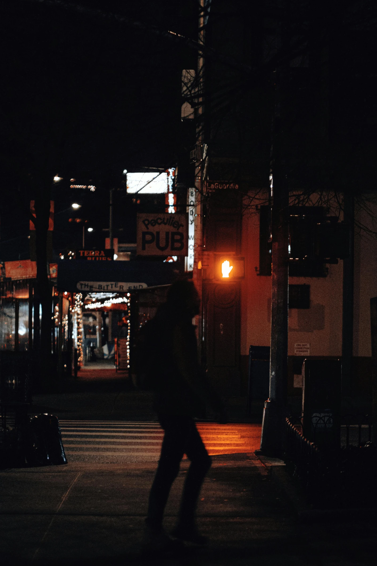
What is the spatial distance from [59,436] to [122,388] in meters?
13.0

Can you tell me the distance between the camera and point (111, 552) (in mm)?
5289

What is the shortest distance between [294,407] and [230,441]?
5.78m

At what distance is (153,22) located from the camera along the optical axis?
9578 mm

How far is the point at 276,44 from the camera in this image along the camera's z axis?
10137mm

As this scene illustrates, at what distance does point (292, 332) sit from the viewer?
19.9 metres

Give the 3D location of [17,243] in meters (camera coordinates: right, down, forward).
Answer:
(-14.98, -3.42, 61.82)

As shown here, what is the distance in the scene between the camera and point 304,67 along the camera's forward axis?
10.3m

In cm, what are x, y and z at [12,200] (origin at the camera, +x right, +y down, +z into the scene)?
(-752, -355, 3015)

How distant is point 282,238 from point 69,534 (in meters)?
5.62

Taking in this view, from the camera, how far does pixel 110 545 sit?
5.44 meters

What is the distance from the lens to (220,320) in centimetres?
1995

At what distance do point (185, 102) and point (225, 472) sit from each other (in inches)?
178

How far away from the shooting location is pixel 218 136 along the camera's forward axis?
19.5 m

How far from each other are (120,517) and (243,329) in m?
13.9

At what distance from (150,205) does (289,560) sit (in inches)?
1321

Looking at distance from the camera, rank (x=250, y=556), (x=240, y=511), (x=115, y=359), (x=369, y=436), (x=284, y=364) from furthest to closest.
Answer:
(x=115, y=359), (x=284, y=364), (x=369, y=436), (x=240, y=511), (x=250, y=556)

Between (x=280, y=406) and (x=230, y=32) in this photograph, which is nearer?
(x=280, y=406)

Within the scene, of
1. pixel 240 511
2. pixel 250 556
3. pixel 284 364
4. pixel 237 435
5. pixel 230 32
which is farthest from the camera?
pixel 230 32

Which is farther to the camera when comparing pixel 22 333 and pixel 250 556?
pixel 22 333

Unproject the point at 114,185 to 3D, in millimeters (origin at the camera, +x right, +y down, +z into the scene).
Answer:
(-4379, -5732, 41375)

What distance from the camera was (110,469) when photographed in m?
8.73
